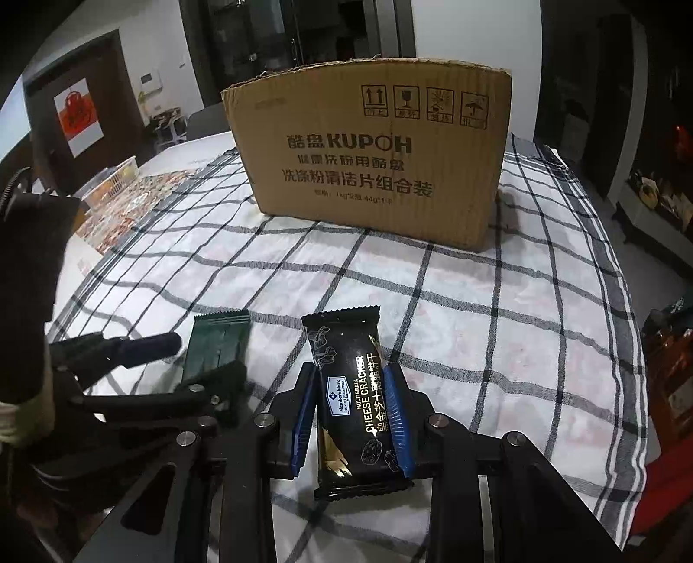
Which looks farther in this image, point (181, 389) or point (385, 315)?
point (385, 315)

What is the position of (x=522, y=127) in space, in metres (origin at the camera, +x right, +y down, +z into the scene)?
(0.806, -0.806, 0.868)

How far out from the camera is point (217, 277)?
0.224m

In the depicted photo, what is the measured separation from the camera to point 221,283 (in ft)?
0.719

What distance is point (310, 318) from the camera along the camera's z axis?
5.31 inches

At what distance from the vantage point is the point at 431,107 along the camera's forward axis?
12.8 centimetres

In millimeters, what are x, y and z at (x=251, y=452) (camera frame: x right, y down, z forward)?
(-28, 44, 63)

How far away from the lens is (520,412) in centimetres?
12.3

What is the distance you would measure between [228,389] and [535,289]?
0.740 ft

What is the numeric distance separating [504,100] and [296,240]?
0.207 metres

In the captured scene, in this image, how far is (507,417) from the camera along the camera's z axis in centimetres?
12.3

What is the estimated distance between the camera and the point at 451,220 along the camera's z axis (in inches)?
7.56

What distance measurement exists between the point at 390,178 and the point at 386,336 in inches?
4.55

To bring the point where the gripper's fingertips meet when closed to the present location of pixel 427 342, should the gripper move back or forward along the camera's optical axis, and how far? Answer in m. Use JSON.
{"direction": "forward", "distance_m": 0.034}

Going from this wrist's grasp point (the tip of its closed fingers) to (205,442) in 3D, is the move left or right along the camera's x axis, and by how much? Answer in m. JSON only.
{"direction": "left", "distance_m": 0.049}

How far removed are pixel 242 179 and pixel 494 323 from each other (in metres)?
0.393

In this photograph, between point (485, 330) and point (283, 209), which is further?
point (283, 209)

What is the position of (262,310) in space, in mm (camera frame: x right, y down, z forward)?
(-67, 9, 195)

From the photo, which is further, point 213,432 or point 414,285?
point 414,285

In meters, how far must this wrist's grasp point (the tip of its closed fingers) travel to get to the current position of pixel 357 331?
0.020

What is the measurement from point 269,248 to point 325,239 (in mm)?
54

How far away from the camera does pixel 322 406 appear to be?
0.111 meters

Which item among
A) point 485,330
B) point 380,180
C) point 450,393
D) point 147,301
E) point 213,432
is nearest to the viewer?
point 213,432

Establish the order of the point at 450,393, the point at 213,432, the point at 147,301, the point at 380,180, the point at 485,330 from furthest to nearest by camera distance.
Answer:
the point at 147,301, the point at 380,180, the point at 485,330, the point at 450,393, the point at 213,432

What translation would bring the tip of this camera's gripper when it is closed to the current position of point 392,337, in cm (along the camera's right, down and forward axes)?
(2.6, -1.2, 4.0)

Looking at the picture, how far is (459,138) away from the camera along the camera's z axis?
5.40 inches

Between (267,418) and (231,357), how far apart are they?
0.316 feet
